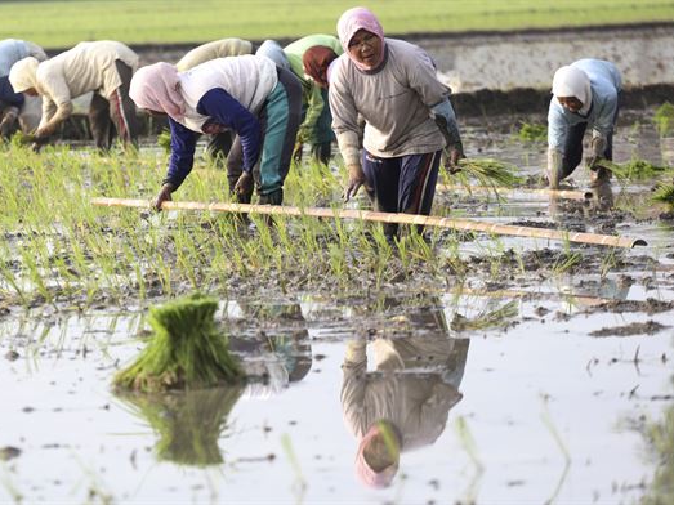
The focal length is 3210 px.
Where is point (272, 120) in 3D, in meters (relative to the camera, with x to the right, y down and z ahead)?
(-0.33, -0.68, 16.51)

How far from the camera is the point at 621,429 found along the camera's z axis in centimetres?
894

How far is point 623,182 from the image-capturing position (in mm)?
19836

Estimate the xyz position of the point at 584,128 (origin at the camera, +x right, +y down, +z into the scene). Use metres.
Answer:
(1.50, -0.75, 19.51)

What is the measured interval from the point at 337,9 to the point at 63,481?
53660 millimetres

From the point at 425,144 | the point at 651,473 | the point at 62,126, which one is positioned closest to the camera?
the point at 651,473

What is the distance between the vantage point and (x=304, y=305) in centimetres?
1289

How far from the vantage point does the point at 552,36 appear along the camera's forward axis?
46171 millimetres

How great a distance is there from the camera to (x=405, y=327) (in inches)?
464

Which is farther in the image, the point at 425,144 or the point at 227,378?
the point at 425,144

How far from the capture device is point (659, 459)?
8356mm

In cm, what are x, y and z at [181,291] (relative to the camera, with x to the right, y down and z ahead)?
(-66, 17, 1357)

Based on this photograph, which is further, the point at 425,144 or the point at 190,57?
the point at 190,57

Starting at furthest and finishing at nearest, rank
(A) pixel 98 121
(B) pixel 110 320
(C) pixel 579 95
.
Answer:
(A) pixel 98 121
(C) pixel 579 95
(B) pixel 110 320

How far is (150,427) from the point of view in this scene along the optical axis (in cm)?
944

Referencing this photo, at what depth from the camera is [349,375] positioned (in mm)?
10492

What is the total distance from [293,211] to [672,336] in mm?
4426

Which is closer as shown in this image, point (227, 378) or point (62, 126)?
point (227, 378)

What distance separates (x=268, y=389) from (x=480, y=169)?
6339mm

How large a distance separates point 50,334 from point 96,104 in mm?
12931

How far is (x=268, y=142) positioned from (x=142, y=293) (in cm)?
352

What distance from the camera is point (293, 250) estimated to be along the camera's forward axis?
14.8 meters

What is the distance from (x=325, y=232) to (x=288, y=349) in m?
4.55
